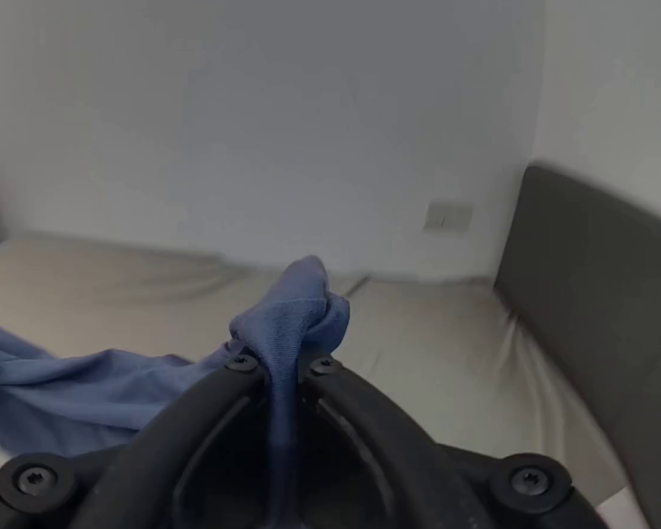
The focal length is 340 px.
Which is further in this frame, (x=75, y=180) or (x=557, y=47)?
(x=75, y=180)

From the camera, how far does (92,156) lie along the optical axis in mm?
973

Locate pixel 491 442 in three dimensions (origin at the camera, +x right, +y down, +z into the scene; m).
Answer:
(0.331, 0.370, 0.594)

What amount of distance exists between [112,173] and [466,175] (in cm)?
125.7

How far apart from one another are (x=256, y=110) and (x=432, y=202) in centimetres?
66.2

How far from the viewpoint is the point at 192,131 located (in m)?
0.961

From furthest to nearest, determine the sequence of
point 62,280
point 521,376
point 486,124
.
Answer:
point 486,124, point 62,280, point 521,376

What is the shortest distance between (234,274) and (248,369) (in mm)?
991

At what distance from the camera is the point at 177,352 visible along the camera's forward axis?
0.727m

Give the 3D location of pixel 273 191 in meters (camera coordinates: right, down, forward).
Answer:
(-0.188, -0.238, 1.080)

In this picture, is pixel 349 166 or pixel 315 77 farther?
pixel 349 166

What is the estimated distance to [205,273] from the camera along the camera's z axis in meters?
1.030

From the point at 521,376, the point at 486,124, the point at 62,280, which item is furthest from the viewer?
the point at 486,124

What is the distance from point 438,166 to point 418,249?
307 millimetres

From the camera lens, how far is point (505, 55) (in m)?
0.893

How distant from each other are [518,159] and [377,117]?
21.67 inches

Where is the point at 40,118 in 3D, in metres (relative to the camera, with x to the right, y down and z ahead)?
(-1.103, -0.513, 0.874)

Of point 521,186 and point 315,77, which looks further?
point 521,186

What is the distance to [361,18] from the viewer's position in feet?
2.709

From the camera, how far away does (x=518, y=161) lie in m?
1.071

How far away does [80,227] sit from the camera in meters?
1.114

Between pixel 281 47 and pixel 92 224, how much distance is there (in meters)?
0.989

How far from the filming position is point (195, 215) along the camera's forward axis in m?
1.107
